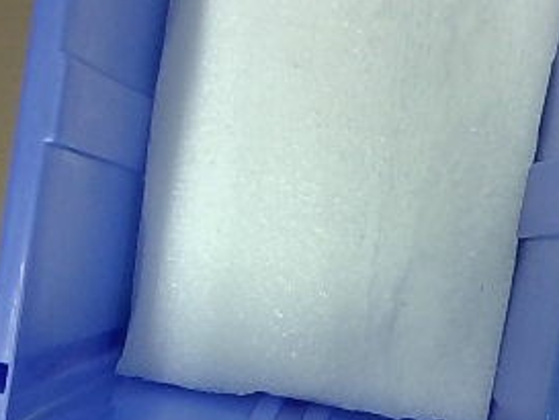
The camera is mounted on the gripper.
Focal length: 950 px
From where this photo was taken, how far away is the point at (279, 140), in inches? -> The point at (279, 140) sits about 16.6 inches away.
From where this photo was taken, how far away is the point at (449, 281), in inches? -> The point at (449, 281) sits about 16.3 inches away.
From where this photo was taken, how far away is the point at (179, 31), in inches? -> The point at (179, 31) sits about 16.8 inches away.
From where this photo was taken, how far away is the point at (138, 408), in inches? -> The point at (138, 408) sits about 15.1 inches away.
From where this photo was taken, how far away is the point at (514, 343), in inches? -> The point at (514, 343) sits about 15.0 inches away.
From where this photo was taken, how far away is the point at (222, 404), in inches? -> The point at (222, 404) sits about 16.2 inches away.
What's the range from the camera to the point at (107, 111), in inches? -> I'd say 14.7 inches.
